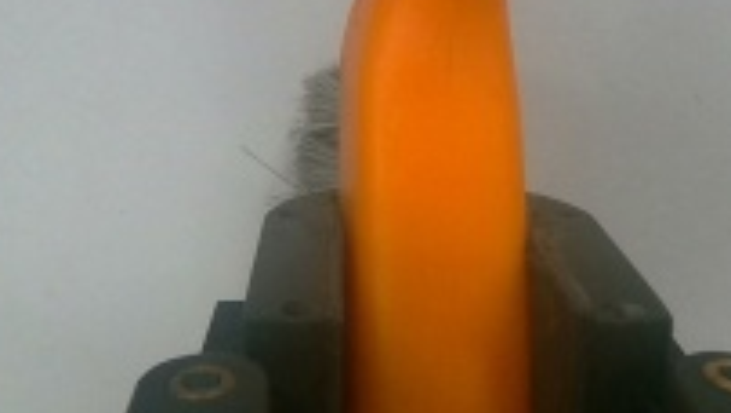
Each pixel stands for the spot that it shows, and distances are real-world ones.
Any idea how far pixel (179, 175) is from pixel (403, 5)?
Best guess: 0.103 metres.

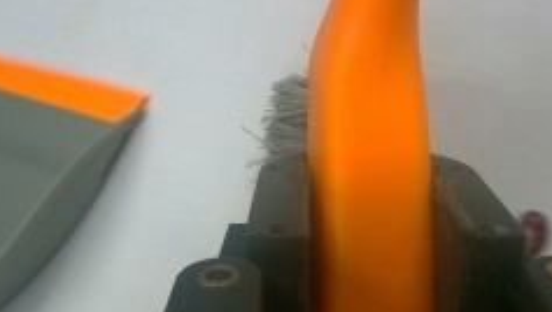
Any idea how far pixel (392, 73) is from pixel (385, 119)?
Best guess: 0.008 metres.

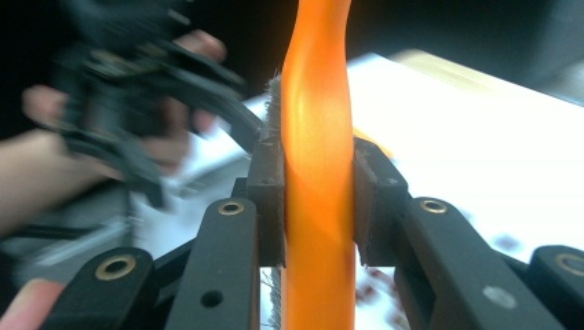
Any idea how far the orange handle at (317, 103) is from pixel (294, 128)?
Best guess: 0.010 metres.

